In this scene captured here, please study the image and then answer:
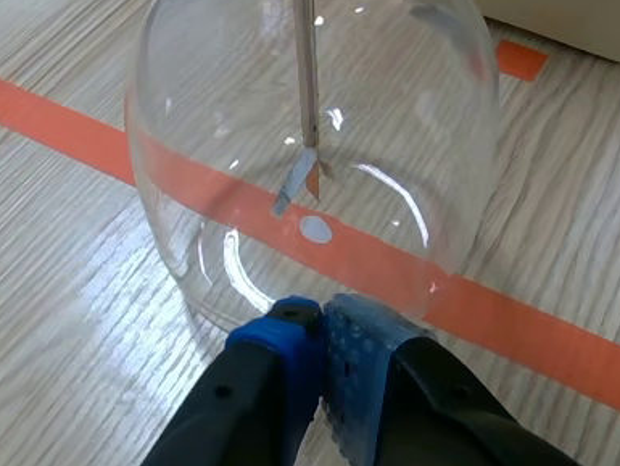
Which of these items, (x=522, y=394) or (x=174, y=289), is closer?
(x=522, y=394)

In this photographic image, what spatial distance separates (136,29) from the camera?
28.0cm

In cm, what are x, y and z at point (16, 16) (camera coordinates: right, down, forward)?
(-13.3, -9.8, 29.0)

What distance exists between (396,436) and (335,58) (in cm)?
7.4

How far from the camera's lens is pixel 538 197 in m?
0.219

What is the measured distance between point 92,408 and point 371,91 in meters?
0.116

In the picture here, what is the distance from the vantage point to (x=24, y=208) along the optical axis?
221mm

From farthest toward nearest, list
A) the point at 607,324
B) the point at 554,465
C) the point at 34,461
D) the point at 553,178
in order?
the point at 553,178
the point at 607,324
the point at 34,461
the point at 554,465

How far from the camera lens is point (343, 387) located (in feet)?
0.383

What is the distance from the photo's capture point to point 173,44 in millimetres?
135

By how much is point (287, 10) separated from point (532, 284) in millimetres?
120

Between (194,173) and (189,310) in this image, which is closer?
(194,173)

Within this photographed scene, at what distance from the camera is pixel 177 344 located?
0.616ft

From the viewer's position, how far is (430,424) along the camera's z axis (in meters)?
0.088

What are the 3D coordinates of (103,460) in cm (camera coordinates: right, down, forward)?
(-5.7, 6.3, 16.6)

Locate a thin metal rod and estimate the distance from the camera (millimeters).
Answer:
[303,45], 126 millimeters

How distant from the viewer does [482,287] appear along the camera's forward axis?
0.649ft

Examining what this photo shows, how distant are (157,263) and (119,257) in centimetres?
1.3
